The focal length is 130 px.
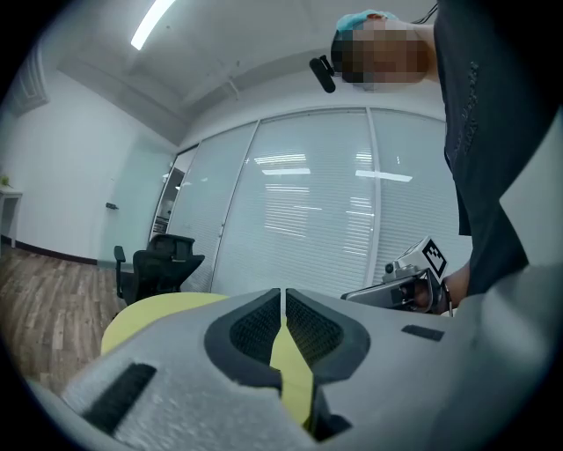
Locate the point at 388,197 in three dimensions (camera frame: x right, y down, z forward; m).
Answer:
(0.656, -0.163, 0.675)

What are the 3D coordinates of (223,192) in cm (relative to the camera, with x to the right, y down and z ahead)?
(-55.4, -30.4, 118.7)

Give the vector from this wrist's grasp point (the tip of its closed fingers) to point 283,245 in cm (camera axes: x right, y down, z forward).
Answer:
(0.8, 8.3, 74.4)

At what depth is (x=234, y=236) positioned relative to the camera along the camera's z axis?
1.016 metres

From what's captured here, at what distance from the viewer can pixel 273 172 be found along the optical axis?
40.25 inches

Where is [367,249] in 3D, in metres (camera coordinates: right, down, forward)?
(0.487, 0.144, 0.667)

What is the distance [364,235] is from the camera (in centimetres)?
68.9

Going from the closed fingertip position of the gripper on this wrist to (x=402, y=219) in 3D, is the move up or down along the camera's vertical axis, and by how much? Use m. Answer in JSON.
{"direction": "up", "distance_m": 0.080}

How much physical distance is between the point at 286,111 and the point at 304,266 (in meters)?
1.488

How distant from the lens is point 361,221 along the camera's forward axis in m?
0.710

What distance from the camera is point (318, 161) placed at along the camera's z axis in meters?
0.897

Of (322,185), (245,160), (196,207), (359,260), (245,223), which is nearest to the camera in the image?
(359,260)

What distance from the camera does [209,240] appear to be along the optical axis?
43.79 inches

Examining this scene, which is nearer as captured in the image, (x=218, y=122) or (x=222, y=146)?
(x=222, y=146)

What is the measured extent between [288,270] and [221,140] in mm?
1775

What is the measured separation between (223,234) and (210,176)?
757 mm

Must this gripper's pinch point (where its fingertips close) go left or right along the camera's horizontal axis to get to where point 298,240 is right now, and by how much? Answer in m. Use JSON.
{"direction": "right", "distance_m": 0.102}

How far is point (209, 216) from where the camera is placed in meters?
1.187

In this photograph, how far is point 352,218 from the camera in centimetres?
73.4

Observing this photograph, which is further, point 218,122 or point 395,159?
point 218,122

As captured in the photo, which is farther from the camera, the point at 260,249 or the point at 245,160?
the point at 245,160

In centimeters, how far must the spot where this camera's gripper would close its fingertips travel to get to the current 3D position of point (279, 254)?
75.4

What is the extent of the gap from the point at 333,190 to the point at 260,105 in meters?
1.667

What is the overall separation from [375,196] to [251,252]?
0.902m

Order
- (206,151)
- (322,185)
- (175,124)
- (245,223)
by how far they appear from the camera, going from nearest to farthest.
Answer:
1. (322,185)
2. (245,223)
3. (206,151)
4. (175,124)

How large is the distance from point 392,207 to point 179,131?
374.2 centimetres

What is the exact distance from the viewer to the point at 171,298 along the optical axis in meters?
0.515
